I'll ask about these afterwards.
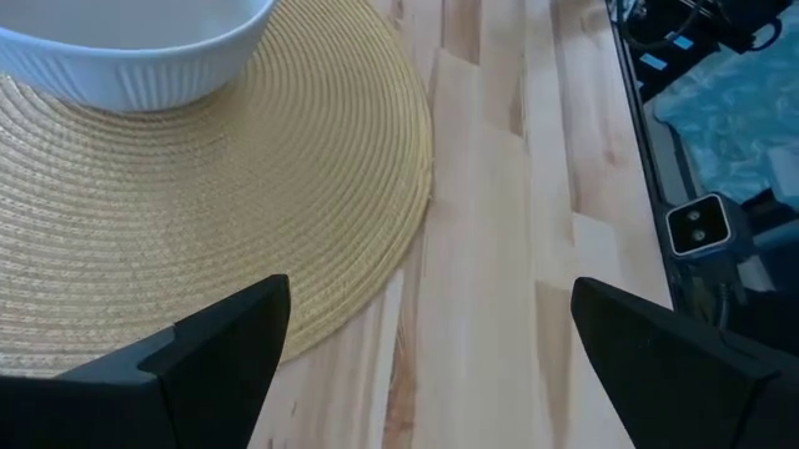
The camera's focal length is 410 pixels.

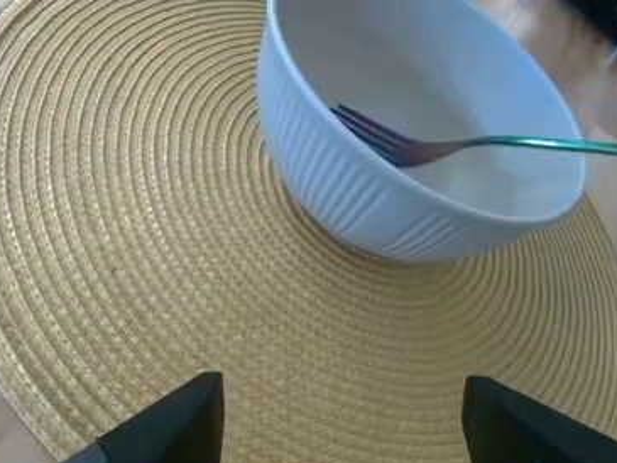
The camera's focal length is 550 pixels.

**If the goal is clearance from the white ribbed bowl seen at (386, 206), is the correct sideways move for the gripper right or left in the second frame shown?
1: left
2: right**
1

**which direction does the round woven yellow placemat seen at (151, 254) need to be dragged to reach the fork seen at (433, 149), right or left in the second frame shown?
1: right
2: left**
1

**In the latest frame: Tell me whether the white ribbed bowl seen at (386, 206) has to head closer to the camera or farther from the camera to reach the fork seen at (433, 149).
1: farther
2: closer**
1

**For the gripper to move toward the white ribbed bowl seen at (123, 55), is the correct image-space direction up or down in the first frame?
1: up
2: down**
1

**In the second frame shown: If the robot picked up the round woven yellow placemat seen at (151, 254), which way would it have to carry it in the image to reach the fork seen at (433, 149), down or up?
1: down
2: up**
2

